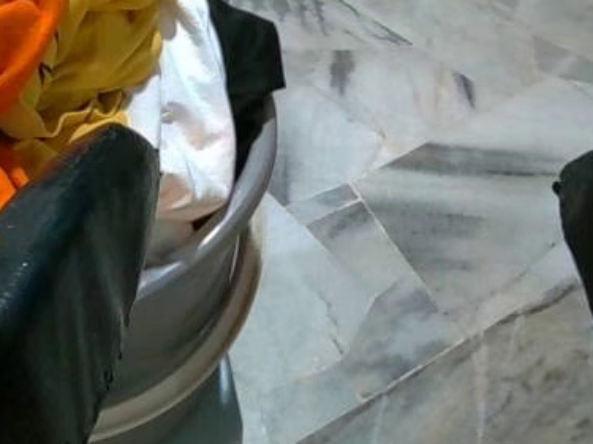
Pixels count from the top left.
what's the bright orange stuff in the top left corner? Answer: a piece of cloth
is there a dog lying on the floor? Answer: no, there isn't
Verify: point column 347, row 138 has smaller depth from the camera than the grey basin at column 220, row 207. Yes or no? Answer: No.
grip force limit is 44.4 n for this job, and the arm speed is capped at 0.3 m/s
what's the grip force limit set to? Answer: the grip force limit is 44.4 n.
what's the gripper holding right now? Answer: it doesn't seem to be holding anything, its jaws are wide apart.
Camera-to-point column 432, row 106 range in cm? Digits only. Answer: 131.8
